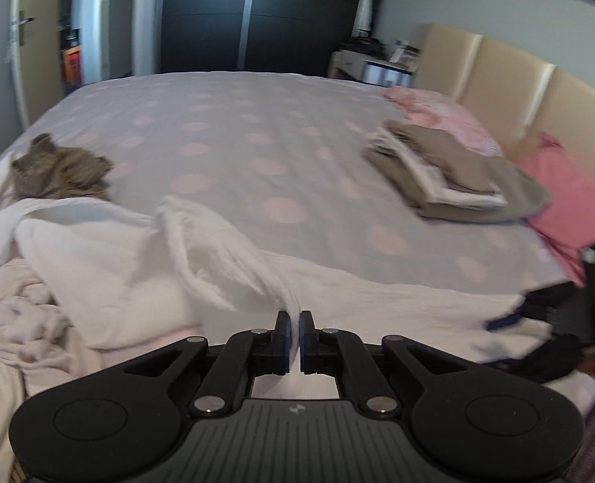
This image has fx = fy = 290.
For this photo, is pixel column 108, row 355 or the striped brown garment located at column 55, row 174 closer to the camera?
It's pixel column 108, row 355.
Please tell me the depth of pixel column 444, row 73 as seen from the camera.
Depth: 1.284 m.
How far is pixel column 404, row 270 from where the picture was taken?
0.450 m, roughly.
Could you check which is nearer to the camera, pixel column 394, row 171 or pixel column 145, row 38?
I'd say pixel column 394, row 171.
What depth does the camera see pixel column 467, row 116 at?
Roughly 1.111 m from the viewpoint.
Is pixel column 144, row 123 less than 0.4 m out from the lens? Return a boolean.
False
